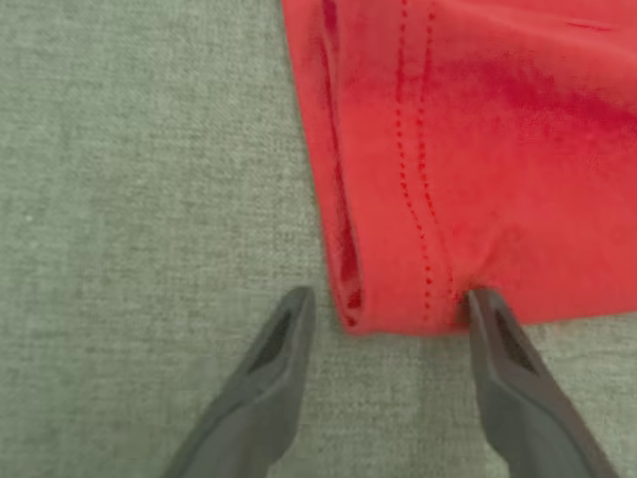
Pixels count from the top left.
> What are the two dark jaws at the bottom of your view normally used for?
Gripping and holding objects
> What is the depth value of the spot at x=397, y=286? [m]
0.095 m.
> Camera distance of pixel x=44, y=108? [m]
0.106 m.
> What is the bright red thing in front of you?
A folded piece of fabric
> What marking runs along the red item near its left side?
Two lines of stitching
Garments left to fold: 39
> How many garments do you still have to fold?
I still have 39 garments to fold.
> What distance separates pixel x=134, y=366 from the spot at x=397, y=286? [m]
0.049 m.
